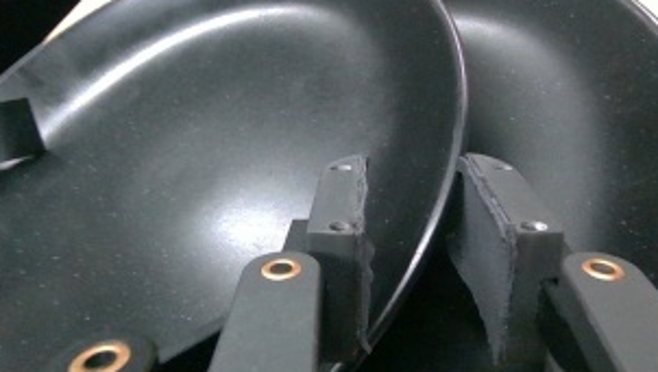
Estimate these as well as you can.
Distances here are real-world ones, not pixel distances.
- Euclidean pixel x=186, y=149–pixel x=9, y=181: 3 inches
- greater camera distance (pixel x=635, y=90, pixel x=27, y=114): pixel x=27, y=114
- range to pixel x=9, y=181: 8 inches
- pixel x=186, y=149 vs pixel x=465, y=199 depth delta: 4 inches
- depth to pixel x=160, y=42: 9 inches
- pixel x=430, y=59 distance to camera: 5 inches
